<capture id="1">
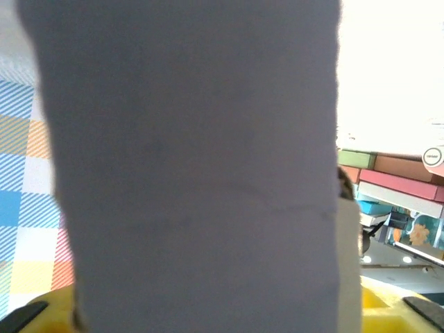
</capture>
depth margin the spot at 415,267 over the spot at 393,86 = 302.5 cm.
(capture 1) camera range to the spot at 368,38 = 10.0 cm.
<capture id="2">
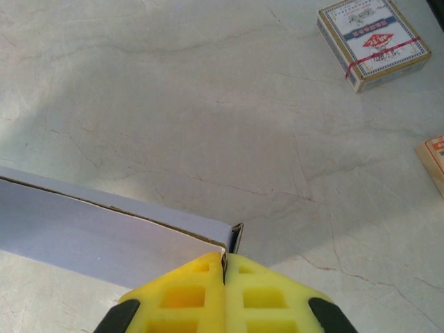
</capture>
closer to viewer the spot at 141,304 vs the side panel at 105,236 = The spot at 141,304.
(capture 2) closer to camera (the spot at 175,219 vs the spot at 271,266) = The spot at 175,219.
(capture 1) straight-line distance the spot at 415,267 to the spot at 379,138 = 368.8 cm.
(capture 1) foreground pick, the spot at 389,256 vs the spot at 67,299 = The spot at 67,299.
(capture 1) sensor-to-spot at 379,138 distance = 38.4 cm.
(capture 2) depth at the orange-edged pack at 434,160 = 19.9 cm.
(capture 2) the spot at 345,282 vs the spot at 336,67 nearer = The spot at 345,282.
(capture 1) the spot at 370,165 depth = 65.4 cm.
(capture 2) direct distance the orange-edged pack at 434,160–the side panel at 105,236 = 22.6 cm.
